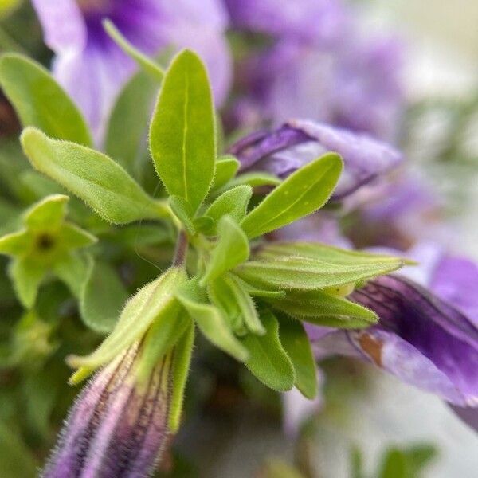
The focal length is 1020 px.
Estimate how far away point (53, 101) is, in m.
0.17
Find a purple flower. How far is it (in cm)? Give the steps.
Pixel: (314, 145)
Edges: (233, 145), (401, 161)
Span in the image = sqrt((401 - 233)^2 + (161 - 145)^2) = 169 px
Real span: about 2.8 cm
Depth = focal length * real span / span in the image = 1020 * 2.8 / 169 = 16.9 cm
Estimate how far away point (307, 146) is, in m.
0.17
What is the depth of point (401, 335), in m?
0.16
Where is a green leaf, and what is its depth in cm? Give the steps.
Pixel: (310, 272)
Edges: (238, 274), (402, 264)
Span in the image = sqrt((402 - 238)^2 + (274 - 264)^2) = 164 px
Real span: about 2.3 cm
Depth = focal length * real span / span in the image = 1020 * 2.3 / 164 = 14.3 cm
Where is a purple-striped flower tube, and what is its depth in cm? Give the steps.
Pixel: (126, 389)
Edges: (89, 477), (178, 267)
Span in the image = sqrt((178 - 89)^2 + (477 - 267)^2) = 228 px
Real span: about 3.1 cm
Depth = focal length * real span / span in the image = 1020 * 3.1 / 228 = 13.9 cm
